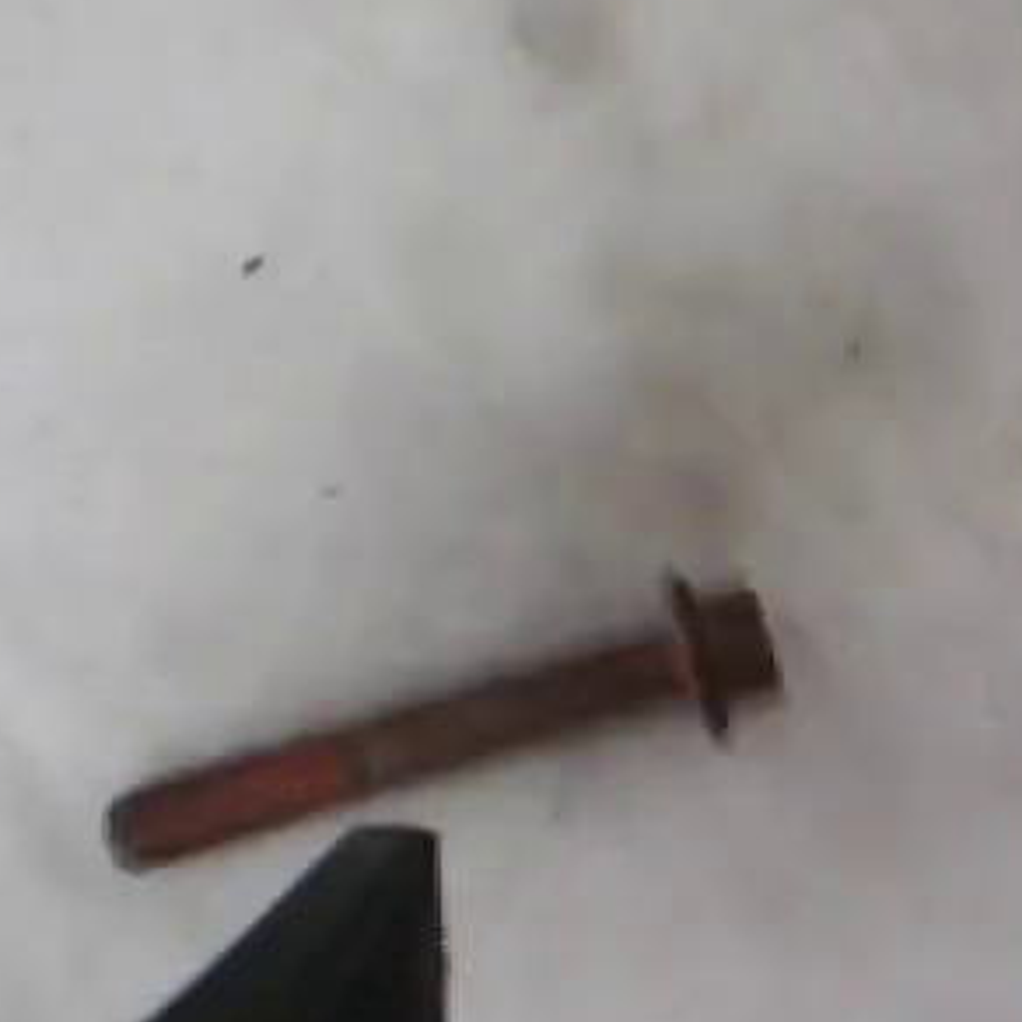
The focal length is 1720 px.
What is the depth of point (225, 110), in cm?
20.4
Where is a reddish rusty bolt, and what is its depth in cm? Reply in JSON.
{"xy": [708, 663], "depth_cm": 19.7}
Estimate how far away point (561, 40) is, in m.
0.207
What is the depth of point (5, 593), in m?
0.196
